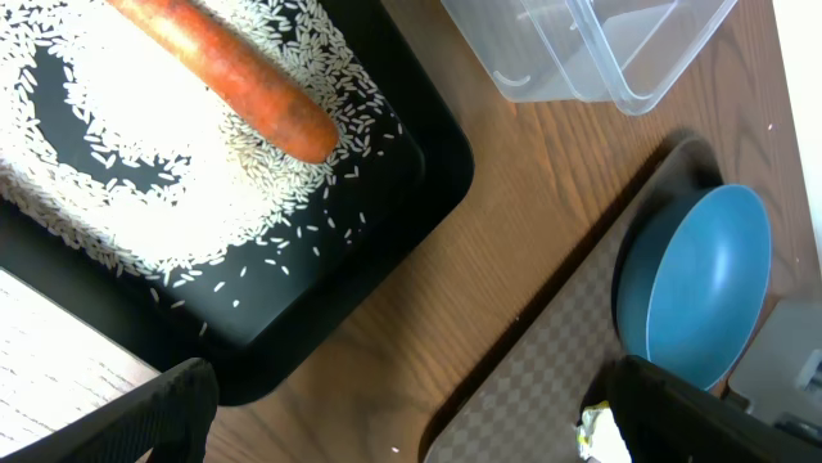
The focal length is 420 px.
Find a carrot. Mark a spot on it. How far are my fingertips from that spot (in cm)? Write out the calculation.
Where the fingertips would meet: at (409, 380), depth ~ 9.5 cm
Carrot: at (258, 90), depth ~ 18.7 cm
Ahead = object depth - fingertip depth = 18.7 - 9.5 = 9.2 cm
Right of the fingertips ~ -6.9 cm
Down from the fingertips ~ -9.8 cm
Total distance = sqrt(ahead**2 + right**2 + down**2) = sqrt(9.2**2 + (-6.9)**2 + (-9.8)**2) = 15.1 cm
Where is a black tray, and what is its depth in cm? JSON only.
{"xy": [258, 341], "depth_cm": 23.2}
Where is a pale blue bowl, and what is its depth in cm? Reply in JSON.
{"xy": [695, 275], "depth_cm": 42.8}
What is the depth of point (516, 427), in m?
0.347
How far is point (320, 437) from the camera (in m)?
0.268
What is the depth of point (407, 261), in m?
0.274
